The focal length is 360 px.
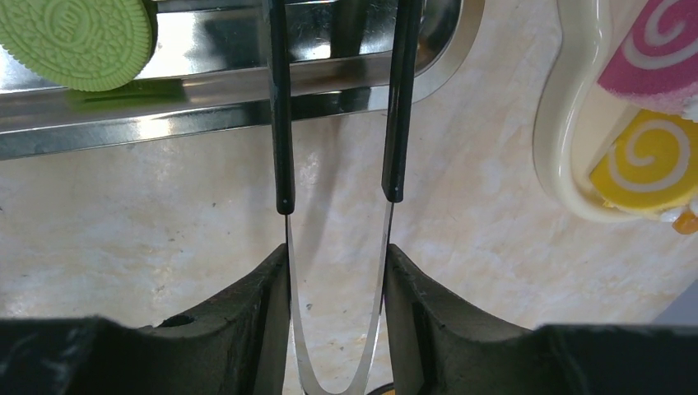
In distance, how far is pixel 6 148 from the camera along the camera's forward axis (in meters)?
0.122

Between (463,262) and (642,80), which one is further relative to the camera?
(463,262)

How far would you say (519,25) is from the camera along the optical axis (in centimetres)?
15.5

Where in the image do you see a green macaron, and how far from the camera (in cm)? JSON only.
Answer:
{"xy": [78, 37], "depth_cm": 11.2}

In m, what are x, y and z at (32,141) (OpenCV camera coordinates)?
(-0.111, -0.021, 0.123)

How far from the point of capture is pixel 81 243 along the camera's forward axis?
0.161m

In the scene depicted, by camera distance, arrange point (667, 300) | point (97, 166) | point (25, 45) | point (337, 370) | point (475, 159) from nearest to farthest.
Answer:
point (25, 45) < point (97, 166) < point (475, 159) < point (337, 370) < point (667, 300)

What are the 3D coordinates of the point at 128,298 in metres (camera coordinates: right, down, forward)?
(-0.116, 0.052, 0.185)

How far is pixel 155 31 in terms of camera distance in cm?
12.1

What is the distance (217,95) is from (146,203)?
0.204ft

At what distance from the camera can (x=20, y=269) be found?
0.161m

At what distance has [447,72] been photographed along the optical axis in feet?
0.484

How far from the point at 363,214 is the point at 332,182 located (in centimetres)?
2.8

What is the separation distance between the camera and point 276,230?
185mm

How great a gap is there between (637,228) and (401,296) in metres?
0.268

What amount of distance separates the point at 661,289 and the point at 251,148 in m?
0.397

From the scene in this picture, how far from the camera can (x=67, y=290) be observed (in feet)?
0.568

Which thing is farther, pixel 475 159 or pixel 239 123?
pixel 475 159
